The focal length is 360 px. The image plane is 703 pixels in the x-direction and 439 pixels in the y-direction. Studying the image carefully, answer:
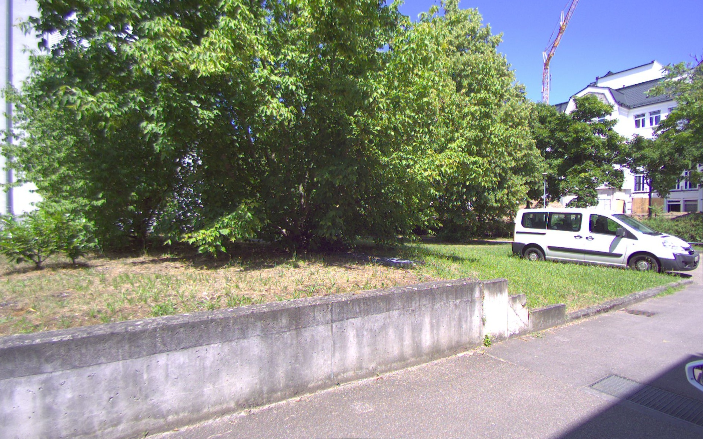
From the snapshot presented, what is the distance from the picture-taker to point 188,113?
15.4 feet

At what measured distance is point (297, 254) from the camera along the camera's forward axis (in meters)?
6.57

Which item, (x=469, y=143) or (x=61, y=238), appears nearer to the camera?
(x=61, y=238)

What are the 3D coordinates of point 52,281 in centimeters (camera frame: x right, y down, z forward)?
(-310, 58, 370)

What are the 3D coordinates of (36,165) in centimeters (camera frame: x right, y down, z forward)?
(-530, -91, 602)

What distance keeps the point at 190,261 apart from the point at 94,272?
148 centimetres

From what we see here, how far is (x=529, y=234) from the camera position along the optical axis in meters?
12.4

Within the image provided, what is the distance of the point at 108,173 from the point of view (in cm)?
605

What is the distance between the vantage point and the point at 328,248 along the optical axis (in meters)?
7.93

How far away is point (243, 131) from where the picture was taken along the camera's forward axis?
5.18 m

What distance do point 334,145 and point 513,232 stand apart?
30.6 feet

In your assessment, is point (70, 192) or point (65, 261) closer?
point (65, 261)

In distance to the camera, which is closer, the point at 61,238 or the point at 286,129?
the point at 61,238

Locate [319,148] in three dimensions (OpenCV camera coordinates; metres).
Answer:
(-0.62, -1.26, 6.43)

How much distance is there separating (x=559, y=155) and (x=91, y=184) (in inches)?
1155

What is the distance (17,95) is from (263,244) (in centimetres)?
472

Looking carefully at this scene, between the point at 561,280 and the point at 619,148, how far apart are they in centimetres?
2322

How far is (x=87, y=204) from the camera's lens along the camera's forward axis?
18.7 feet

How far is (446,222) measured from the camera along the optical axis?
2119 centimetres

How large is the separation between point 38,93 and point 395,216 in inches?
272

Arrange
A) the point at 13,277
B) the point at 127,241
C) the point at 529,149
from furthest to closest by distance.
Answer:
the point at 529,149 → the point at 127,241 → the point at 13,277

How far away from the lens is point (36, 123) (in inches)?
249

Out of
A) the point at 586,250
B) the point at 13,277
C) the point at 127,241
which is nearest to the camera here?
the point at 13,277
